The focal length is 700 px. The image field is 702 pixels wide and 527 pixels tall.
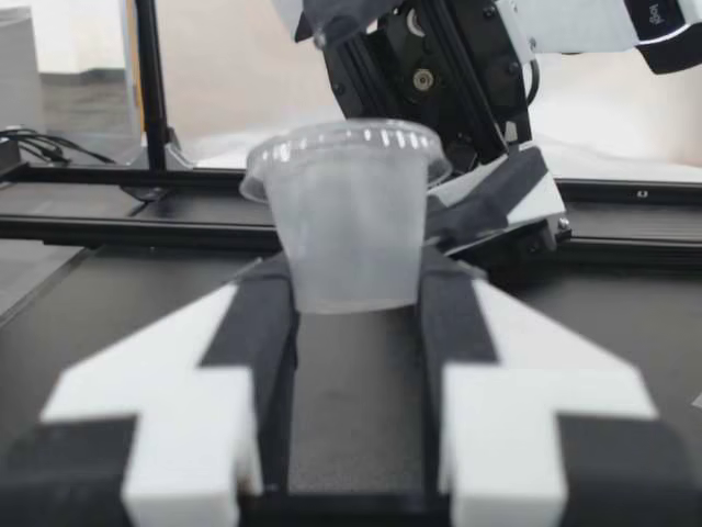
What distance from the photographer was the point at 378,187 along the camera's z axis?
0.11 meters

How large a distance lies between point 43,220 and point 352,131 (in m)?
0.60

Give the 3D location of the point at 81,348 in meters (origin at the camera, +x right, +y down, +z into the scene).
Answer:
(-0.169, 0.048, 0.443)

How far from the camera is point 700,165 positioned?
80.0 centimetres

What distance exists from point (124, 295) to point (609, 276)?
370 millimetres

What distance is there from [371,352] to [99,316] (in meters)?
0.19

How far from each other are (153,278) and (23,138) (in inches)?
14.29

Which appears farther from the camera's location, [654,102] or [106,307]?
[654,102]

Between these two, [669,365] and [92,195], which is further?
[92,195]

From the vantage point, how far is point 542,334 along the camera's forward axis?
0.08 meters

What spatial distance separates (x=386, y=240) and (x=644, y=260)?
1.598 feet

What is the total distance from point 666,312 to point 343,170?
0.45 metres

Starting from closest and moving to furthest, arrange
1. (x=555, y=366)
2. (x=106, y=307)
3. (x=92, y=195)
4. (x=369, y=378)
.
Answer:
(x=555, y=366) → (x=369, y=378) → (x=106, y=307) → (x=92, y=195)

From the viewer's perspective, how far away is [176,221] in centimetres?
61.9

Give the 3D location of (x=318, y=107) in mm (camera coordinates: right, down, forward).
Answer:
(-34, -195, 819)

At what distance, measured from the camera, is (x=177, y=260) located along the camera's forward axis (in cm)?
58.3

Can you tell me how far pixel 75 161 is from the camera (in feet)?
2.79

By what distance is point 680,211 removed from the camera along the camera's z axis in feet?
2.17

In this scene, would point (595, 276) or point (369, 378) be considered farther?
point (595, 276)

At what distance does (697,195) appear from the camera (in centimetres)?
67.0

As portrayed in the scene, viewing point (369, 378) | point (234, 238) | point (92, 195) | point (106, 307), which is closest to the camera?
point (369, 378)

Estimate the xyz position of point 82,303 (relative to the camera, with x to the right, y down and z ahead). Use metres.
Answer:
(-0.192, 0.022, 0.506)

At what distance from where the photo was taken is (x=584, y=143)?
0.83 m
